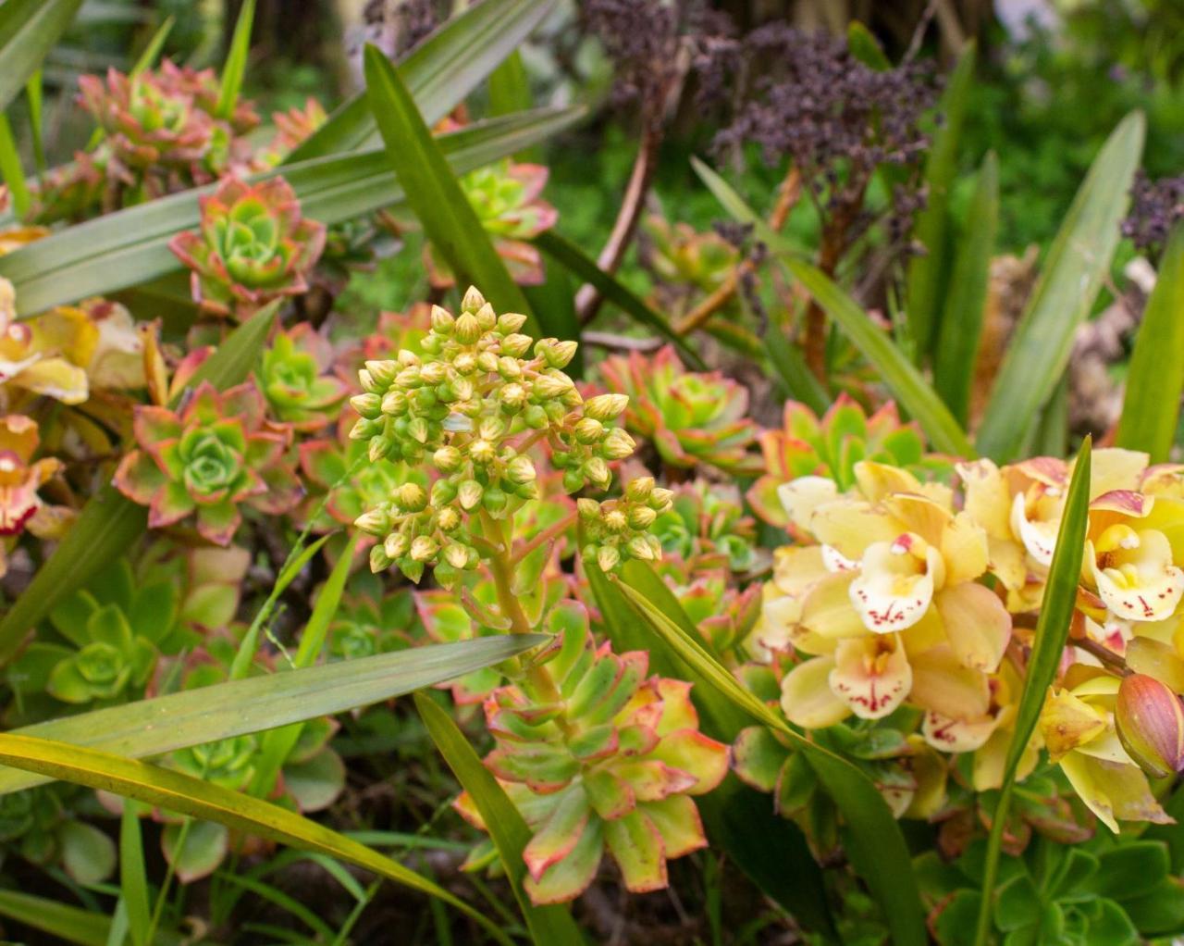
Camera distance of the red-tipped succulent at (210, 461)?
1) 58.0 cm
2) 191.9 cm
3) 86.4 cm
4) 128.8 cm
3
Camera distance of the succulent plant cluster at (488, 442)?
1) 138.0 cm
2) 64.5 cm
2
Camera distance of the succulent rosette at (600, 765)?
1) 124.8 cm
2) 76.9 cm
2
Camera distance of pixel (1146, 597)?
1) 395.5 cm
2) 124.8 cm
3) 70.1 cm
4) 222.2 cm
3
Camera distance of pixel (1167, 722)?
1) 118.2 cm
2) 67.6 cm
2
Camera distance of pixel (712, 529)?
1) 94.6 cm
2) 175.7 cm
1
